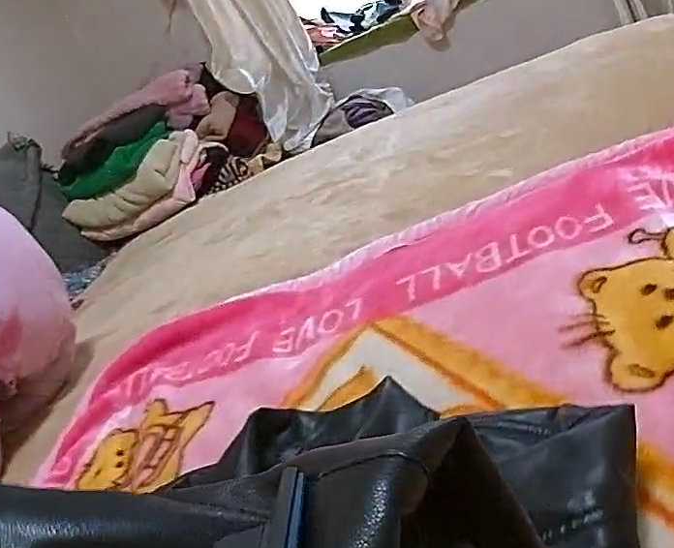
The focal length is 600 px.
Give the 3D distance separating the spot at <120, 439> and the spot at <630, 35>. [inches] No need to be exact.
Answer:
55 inches
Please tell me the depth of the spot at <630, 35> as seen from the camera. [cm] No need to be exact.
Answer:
126 centimeters
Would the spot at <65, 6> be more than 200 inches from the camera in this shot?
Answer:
no
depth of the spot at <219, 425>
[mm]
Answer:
575 millimeters
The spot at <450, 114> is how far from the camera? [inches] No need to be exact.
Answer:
52 inches
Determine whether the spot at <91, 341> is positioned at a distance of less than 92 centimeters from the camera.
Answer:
no
